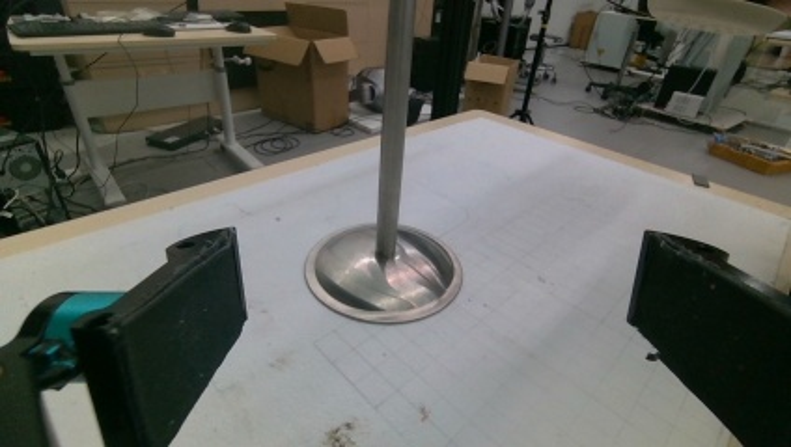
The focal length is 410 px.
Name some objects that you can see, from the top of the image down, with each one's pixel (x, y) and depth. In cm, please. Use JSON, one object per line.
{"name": "black computer mouse", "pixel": [237, 27], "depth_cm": 159.7}
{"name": "cardboard box", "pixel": [582, 27], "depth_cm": 475.0}
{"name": "black keyboard", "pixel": [30, 28], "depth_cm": 125.2}
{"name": "black computer mouse", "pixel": [159, 30], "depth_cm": 140.5}
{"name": "metal rod", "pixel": [396, 41], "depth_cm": 28.0}
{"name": "metal rod", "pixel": [500, 49], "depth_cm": 338.4}
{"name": "cardboard box", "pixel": [303, 73], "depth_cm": 226.2}
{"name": "cardboard box", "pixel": [489, 81], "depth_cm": 272.3}
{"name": "metal rod", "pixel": [221, 86], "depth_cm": 192.8}
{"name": "white desk", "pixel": [114, 97], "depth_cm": 169.6}
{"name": "metal rod", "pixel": [81, 120], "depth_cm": 161.5}
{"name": "round metal bowl", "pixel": [344, 270], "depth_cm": 37.9}
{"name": "white desk", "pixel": [536, 347], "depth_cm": 32.2}

